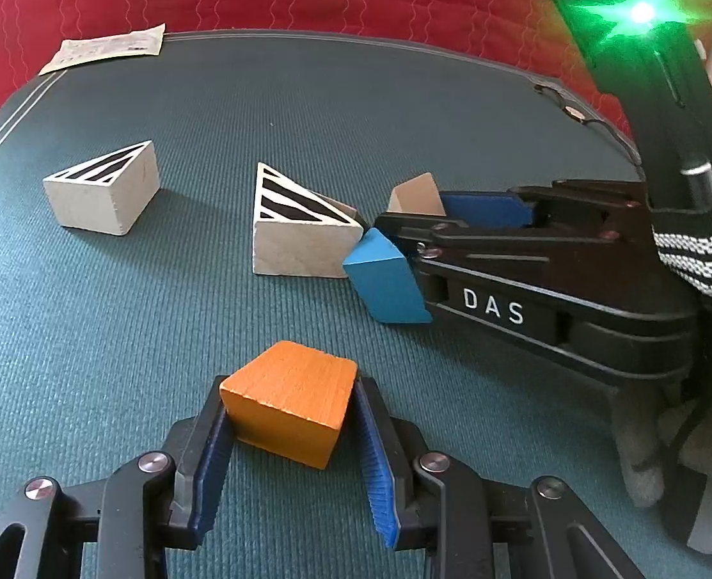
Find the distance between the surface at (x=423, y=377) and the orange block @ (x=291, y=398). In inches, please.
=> 2.7 inches
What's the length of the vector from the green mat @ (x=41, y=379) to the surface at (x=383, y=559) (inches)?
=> 5.3 inches
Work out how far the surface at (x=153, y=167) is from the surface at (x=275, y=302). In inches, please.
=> 3.9 inches
